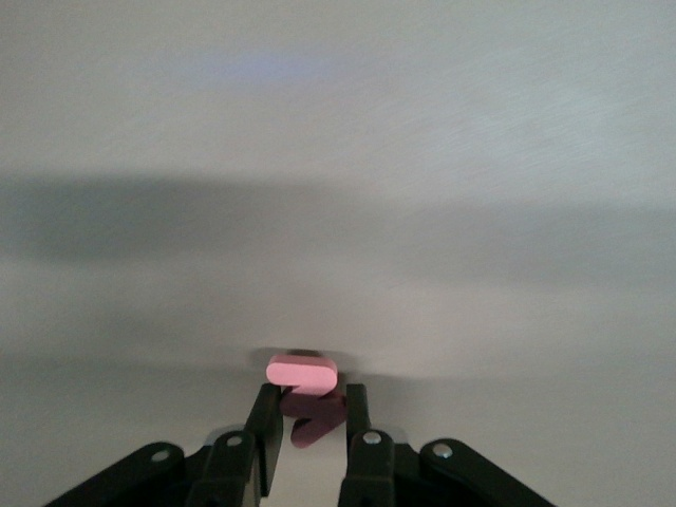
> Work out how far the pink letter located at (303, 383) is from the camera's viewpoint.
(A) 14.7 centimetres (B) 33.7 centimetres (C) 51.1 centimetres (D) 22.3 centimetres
A
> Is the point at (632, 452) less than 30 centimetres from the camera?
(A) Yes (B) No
A
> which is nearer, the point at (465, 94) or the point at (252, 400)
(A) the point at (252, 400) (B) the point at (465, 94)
B
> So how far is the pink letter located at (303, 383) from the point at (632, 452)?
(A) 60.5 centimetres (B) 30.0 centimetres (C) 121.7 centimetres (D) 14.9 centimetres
D
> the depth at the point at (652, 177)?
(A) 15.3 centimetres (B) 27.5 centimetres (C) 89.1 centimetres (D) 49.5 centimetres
A
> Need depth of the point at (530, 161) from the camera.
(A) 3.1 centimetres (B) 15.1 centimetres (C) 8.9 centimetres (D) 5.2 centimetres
B
